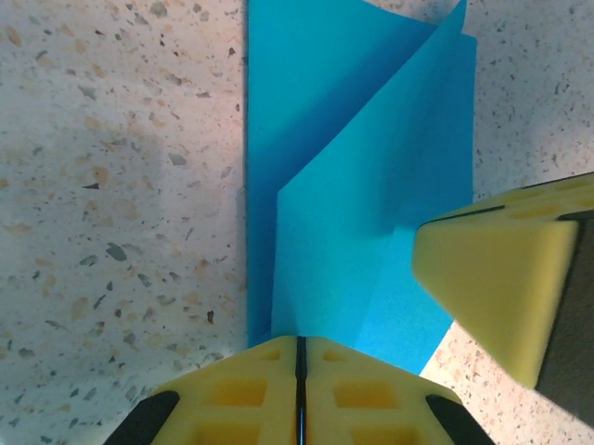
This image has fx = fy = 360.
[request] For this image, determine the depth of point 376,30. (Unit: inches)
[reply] 4.5 in.
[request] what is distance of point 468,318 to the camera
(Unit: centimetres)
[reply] Roughly 8.2 cm from the viewpoint.
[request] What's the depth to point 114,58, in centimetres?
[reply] Looks like 8.1 cm.
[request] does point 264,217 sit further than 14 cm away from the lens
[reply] Nope
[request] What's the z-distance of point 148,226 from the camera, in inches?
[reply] The camera is 3.5 in from point 148,226.
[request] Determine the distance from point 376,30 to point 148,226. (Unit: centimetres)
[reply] I get 9.2 cm.
